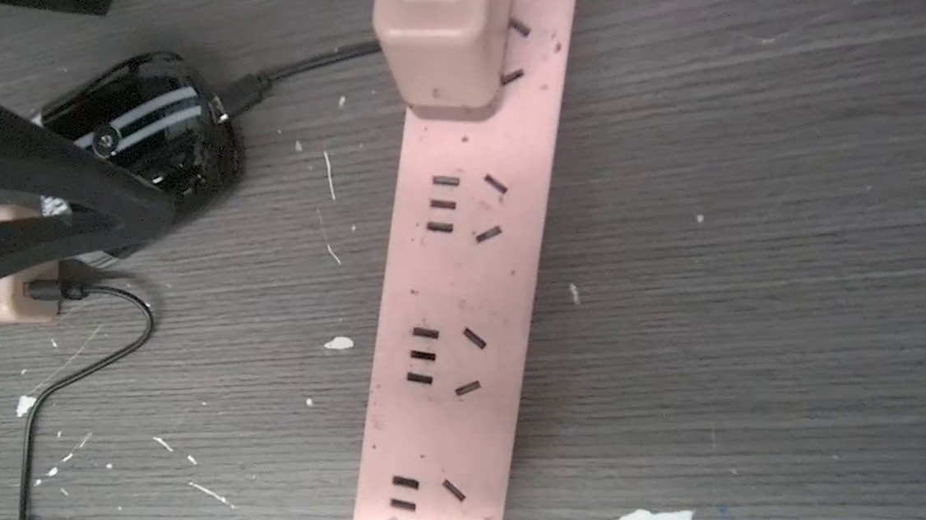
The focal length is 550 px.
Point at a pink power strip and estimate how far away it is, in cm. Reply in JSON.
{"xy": [472, 168], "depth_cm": 16.2}
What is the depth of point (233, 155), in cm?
20.2
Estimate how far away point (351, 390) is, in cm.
19.9
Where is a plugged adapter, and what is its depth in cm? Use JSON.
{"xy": [439, 29], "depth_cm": 12.2}
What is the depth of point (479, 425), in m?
0.161
